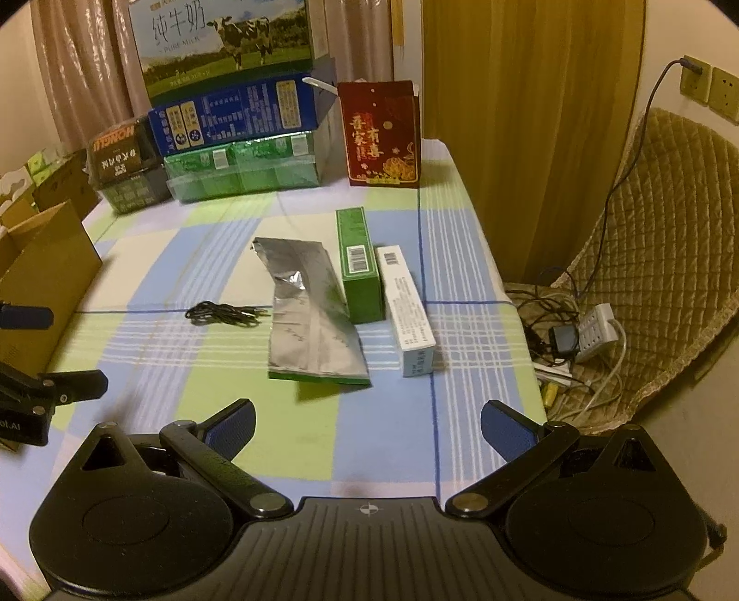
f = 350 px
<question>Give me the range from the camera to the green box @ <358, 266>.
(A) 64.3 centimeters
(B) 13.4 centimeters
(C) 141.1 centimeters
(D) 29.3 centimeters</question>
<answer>D</answer>
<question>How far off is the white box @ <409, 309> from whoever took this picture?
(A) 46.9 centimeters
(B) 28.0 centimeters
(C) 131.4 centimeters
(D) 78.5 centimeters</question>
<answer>B</answer>
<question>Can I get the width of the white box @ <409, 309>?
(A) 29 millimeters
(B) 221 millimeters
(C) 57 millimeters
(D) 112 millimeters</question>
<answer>A</answer>
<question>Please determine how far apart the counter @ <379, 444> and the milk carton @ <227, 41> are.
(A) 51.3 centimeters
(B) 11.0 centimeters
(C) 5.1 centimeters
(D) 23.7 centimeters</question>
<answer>A</answer>
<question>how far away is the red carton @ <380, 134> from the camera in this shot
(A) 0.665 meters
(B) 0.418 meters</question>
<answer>B</answer>
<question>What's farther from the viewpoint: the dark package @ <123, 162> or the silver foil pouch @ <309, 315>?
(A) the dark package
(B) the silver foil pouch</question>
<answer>A</answer>
